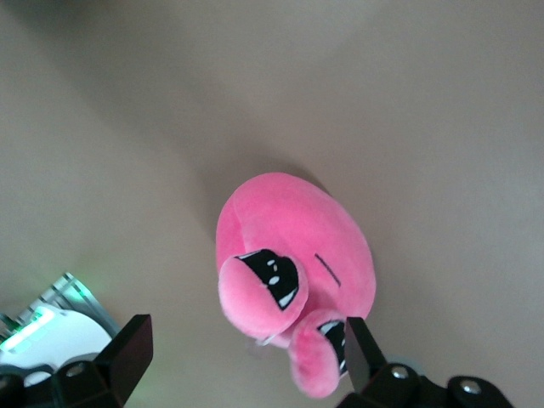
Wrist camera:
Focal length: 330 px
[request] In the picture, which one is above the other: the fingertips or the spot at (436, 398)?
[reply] the fingertips
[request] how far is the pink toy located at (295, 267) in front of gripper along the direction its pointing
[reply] 0.068m
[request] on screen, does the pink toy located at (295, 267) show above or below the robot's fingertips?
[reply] above
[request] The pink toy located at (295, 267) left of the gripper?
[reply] no
